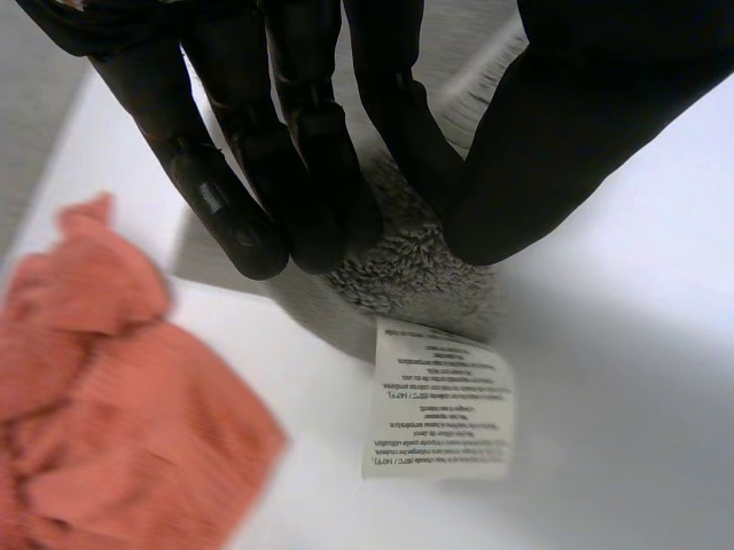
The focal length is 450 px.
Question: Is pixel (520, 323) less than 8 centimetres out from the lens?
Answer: no

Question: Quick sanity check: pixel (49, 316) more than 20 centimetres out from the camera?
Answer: yes

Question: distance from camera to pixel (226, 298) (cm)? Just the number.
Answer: 30

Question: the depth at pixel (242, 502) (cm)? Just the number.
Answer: 24

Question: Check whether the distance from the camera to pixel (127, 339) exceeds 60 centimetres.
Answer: no

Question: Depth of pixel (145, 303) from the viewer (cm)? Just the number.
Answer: 33

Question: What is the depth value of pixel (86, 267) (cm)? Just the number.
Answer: 35

